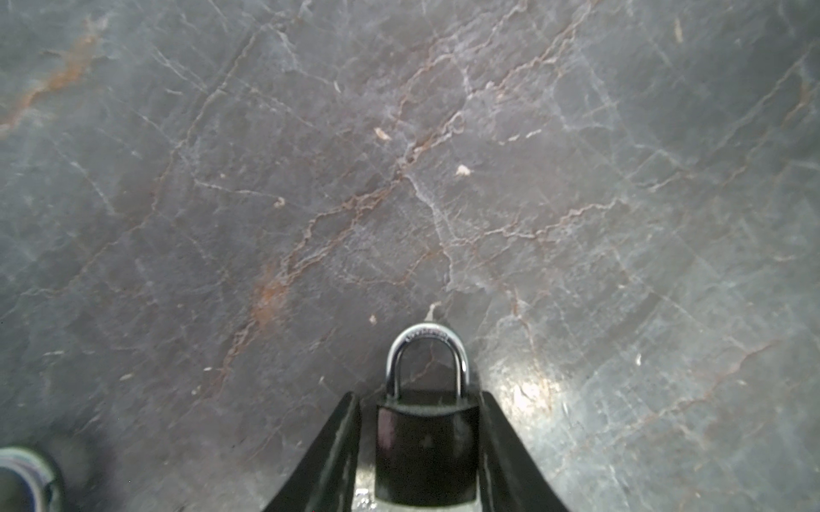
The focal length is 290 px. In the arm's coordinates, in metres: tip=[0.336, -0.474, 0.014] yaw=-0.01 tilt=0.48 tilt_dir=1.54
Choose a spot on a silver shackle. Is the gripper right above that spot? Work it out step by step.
Silver shackle: at (428, 341)
Spot straight below the gripper: (413, 412)
Error right in the image: about 0.006 m
Error up in the image: about 0.021 m
Image right, in the arm's axes = (cos(yaw), sin(yaw)) = (cos(-0.01), sin(-0.01)) = (1.000, -0.010)
Image up, in the arm's axes = (-sin(yaw), cos(yaw)) = (0.010, 1.000)
Move = error right * image right + error up * image up = 0.006 * (1.000, -0.010) + 0.021 * (0.010, 1.000) = (0.006, 0.021) m
Target = tip + move = (0.336, -0.474) + (0.006, 0.021) = (0.342, -0.453) m
Length of the move = sqrt(0.006^2 + 0.021^2) = 0.022 m
Lined up (within 0.02 m)? 0.022 >= 0.02, so no
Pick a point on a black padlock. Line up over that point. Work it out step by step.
Black padlock: at (426, 447)
Spot straight below the gripper: (413, 412)
Error right in the image: about 0.004 m
Error up in the image: about -0.003 m
Image right, in the arm's axes = (cos(yaw), sin(yaw)) = (cos(-0.01), sin(-0.01)) = (1.000, -0.010)
Image up, in the arm's axes = (-sin(yaw), cos(yaw)) = (0.010, 1.000)
Move = error right * image right + error up * image up = 0.004 * (1.000, -0.010) + (-0.003) * (0.010, 1.000) = (0.004, -0.003) m
Target = tip + move = (0.336, -0.474) + (0.004, -0.003) = (0.340, -0.477) m
Length of the move = sqrt(0.004^2 + (-0.003)^2) = 0.005 m
Lined up to begin with (within 0.02 m)? 0.005 < 0.02, so yes
